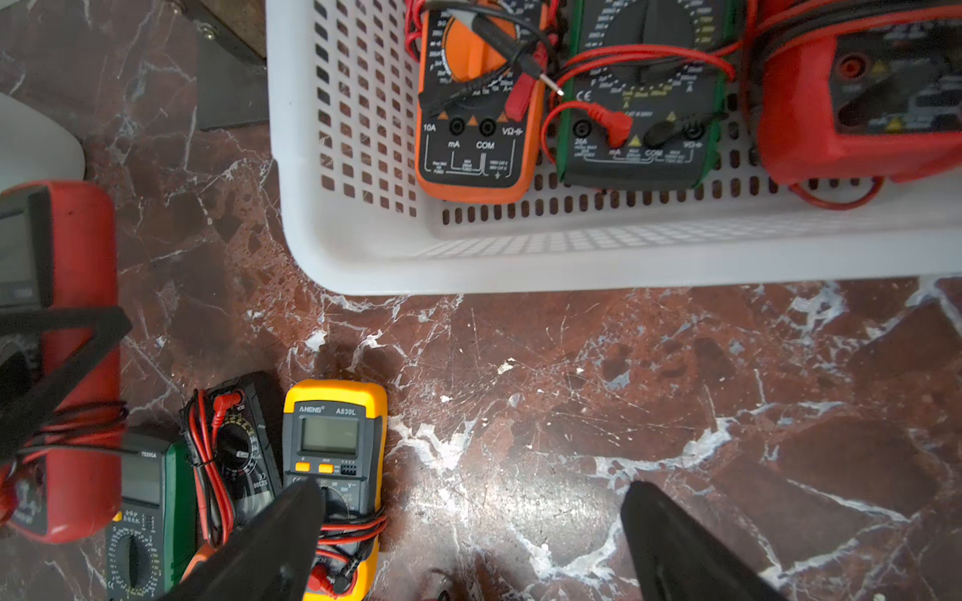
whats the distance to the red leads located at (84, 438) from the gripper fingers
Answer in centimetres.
23.7
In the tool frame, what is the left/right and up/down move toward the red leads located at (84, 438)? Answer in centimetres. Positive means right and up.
[-21.7, -6.0]
